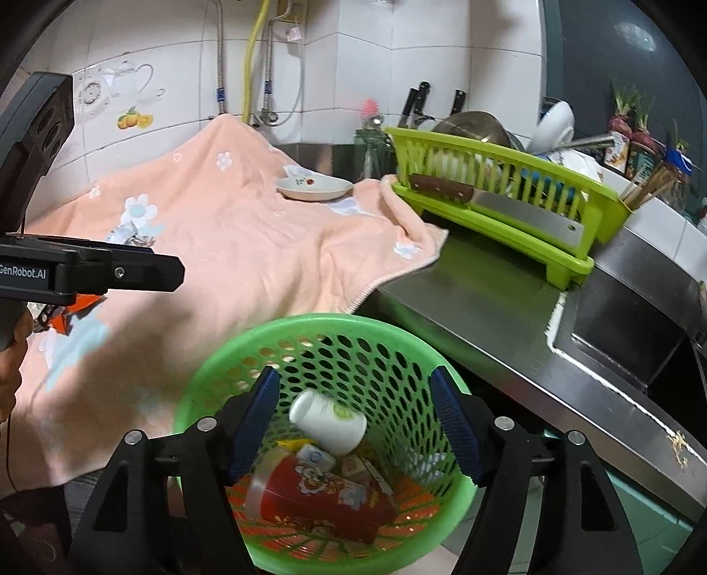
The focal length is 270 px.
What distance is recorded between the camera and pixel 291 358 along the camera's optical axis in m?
0.32

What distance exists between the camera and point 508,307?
29.3 cm

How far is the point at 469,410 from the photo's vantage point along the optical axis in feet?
0.27

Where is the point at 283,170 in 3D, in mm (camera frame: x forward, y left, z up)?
(631, 177, 336)

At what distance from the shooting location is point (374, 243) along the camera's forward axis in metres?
0.38

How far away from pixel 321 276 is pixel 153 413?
0.26 meters

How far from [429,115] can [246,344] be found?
77.0cm

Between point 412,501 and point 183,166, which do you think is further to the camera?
point 183,166

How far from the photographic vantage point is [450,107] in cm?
58.2

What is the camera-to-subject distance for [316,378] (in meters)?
0.35

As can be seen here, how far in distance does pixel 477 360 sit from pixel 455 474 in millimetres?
113

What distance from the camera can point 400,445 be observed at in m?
0.33

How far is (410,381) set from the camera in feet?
0.97

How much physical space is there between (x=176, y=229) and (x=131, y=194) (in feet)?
0.72

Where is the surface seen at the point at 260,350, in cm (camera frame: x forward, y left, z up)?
(28.8, 10.3, -5.5)

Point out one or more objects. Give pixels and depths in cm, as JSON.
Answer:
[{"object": "green basket", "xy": [212, 376], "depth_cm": 24.1}, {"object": "paper cup", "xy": [329, 420], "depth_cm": 32.2}, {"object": "towel-covered steel table", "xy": [477, 301], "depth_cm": 30.1}]

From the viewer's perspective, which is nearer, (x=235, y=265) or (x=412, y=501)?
(x=412, y=501)

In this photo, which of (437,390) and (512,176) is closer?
(437,390)
